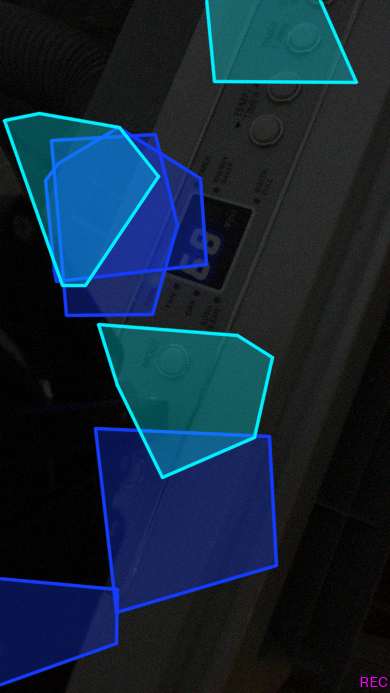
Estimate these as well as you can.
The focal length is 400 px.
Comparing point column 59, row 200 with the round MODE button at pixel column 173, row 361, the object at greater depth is point column 59, row 200.
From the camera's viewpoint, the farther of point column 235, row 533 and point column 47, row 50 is point column 47, row 50.
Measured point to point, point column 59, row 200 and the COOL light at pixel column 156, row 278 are 0.146 m apart.
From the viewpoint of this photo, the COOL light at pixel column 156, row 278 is 0.185 m away.
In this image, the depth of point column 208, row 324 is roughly 0.176 m.
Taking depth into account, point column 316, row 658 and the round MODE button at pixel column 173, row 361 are 0.180 m apart.
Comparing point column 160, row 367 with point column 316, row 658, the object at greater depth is point column 316, row 658.
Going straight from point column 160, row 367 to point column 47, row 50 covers 0.654 m.
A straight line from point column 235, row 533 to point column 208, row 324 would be 0.092 m long.
